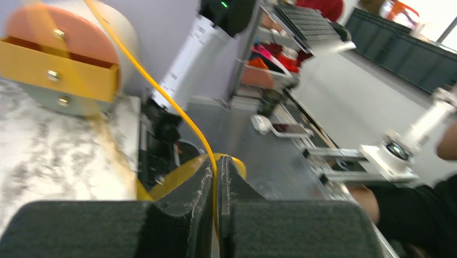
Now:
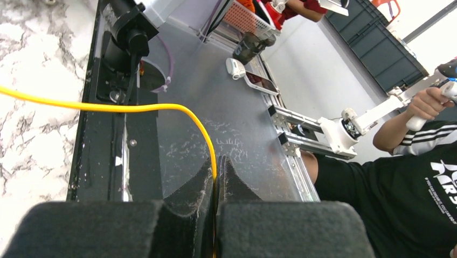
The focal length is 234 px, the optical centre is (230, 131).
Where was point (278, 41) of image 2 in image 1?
[304, 81]
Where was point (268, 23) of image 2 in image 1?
[283, 73]
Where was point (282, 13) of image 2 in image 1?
[297, 58]
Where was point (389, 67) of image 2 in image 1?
[431, 72]
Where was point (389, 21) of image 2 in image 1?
[412, 28]
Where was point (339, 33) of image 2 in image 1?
[363, 55]
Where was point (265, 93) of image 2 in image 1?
[296, 138]
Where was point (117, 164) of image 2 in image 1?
hidden
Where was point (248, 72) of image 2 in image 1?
[274, 124]
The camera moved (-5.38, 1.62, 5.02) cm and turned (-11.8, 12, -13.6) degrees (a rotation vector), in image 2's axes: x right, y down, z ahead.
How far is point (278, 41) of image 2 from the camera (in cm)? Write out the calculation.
Match in image 1: (304, 81)
Lens distortion: small
With the camera's turn undone = (304, 81) rotated by (11.8, -12, 13.6) degrees = (271, 46)
Disparity in x = 271 - 278 = -7 px, too small to triangulate
Estimated depth ≈ 290.0 cm
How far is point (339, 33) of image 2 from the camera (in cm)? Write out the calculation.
Match in image 1: (363, 55)
Lens distortion: small
With the camera's turn undone = (363, 55) rotated by (11.8, -12, 13.6) degrees = (330, 37)
Disparity in x = 330 - 339 = -9 px, too small to triangulate
Estimated depth ≈ 222.1 cm
